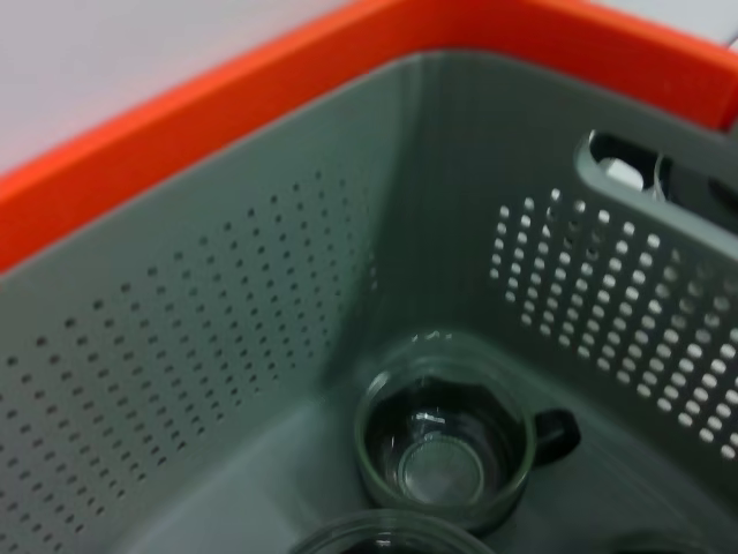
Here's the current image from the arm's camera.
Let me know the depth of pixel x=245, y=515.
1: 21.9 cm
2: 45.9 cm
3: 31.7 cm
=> 3: 31.7 cm
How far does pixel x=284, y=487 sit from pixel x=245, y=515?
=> 2.1 cm
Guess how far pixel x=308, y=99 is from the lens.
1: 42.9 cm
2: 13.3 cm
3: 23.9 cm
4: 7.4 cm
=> 3: 23.9 cm
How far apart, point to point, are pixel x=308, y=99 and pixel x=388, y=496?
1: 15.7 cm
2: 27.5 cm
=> 1: 15.7 cm
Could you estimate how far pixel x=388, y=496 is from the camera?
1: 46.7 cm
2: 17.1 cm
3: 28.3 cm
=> 3: 28.3 cm
